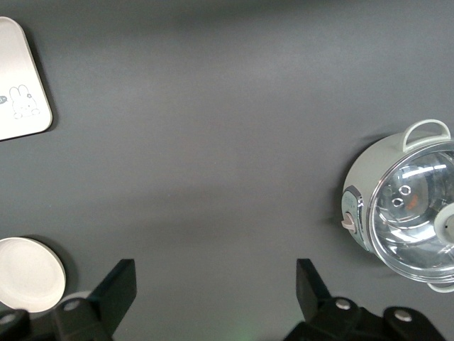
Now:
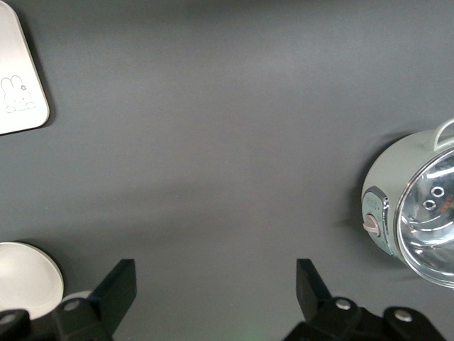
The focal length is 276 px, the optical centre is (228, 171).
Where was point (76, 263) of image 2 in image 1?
[77, 258]
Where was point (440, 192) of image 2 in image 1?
[407, 190]
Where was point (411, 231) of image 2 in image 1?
[388, 229]
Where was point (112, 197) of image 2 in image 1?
[109, 196]
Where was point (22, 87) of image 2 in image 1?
[28, 95]
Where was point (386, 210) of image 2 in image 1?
[360, 208]
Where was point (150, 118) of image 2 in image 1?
[144, 123]
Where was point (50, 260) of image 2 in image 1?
[54, 255]
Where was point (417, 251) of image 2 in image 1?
[391, 247]
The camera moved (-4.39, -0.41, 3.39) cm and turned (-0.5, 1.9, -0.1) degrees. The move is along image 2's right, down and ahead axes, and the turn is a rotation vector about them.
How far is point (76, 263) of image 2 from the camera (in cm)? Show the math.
In image 1: (77, 258)
Lens distortion: small
Without the rotation = (77, 258) rotated by (0.5, -1.9, 0.1) degrees = (65, 257)
Parallax in x = 65 - 76 = -11 px
Pixels from centre = 65 - 228 = -163 px
Depth = (focal length * move right - pixels from centre * move ahead) / parallax = (276 * (-4.39) - (-163) * 3.39) / (-11) = (-1211.64 - (-552.57)) / (-11) = -659.07 / (-11) = 59.9 cm
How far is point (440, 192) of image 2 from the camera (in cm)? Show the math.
In image 1: (407, 190)
Lens distortion: small
Without the rotation = (407, 190) rotated by (0.5, -1.9, 0.1) degrees = (394, 188)
Parallax in x = 394 - 440 = -46 px
Pixels from centre = 394 - 228 = 166 px
Depth = (focal length * move right - pixels from centre * move ahead) / parallax = (276 * (-4.39) - 166 * 3.39) / (-46) = (-1211.64 - 562.74) / (-46) = -1774.38 / (-46) = 38.6 cm
